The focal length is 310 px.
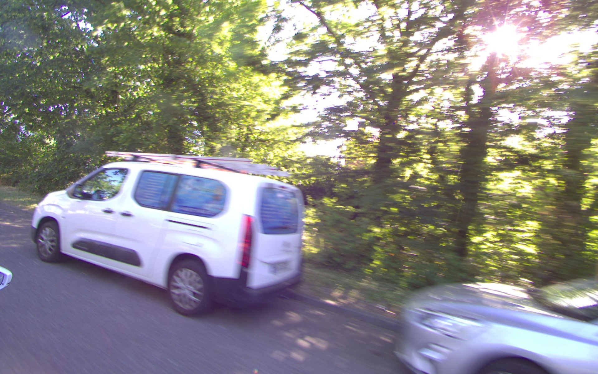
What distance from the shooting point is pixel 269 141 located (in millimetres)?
13415

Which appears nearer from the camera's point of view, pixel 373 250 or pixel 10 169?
pixel 373 250

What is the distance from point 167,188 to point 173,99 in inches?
198

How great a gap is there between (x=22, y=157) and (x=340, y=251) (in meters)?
14.6

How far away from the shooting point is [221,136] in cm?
911

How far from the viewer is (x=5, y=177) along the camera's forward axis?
47.7ft

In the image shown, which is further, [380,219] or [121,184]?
[380,219]

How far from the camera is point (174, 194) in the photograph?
13.0ft

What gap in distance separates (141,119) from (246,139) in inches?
150

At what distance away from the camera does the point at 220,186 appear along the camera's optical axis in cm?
381

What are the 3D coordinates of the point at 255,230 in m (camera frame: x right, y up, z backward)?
(-0.52, -0.39, -3.57)

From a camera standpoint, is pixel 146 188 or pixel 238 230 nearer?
pixel 238 230

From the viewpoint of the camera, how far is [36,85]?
10.2 metres

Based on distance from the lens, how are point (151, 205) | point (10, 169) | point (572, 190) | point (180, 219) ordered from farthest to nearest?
1. point (10, 169)
2. point (572, 190)
3. point (151, 205)
4. point (180, 219)

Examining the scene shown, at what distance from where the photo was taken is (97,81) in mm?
7636

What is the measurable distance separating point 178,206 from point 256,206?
3.59 feet

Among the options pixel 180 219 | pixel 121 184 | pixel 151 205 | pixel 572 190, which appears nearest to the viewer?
pixel 180 219

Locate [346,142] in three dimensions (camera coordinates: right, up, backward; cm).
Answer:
(114, 125, -757)

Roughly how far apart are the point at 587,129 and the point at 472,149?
162 centimetres

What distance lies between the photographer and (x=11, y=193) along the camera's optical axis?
1241 centimetres

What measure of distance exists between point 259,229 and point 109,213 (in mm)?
2302

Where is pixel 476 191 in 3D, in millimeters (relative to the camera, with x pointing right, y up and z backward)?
(3089, 62, -5373)

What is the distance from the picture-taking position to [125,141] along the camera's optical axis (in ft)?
26.3
